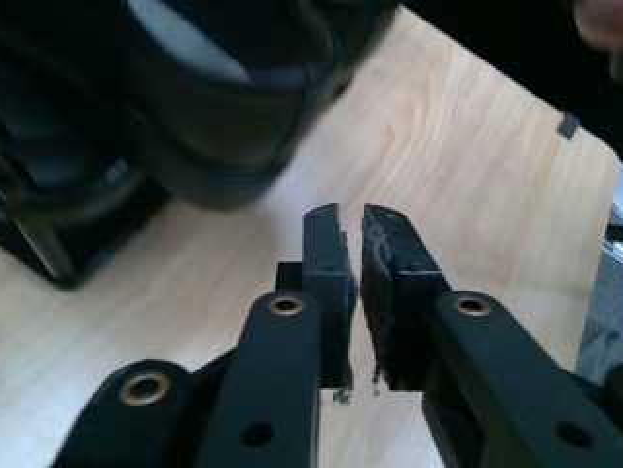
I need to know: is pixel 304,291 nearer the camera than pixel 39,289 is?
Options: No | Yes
Yes
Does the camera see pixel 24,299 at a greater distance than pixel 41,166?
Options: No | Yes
Yes
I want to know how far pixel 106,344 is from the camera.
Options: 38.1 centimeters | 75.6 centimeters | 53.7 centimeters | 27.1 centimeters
27.1 centimeters
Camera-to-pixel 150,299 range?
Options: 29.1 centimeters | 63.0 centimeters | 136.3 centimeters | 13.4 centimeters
29.1 centimeters
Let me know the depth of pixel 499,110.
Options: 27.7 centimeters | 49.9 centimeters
49.9 centimeters
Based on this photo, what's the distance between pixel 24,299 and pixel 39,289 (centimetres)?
1.0 centimeters.
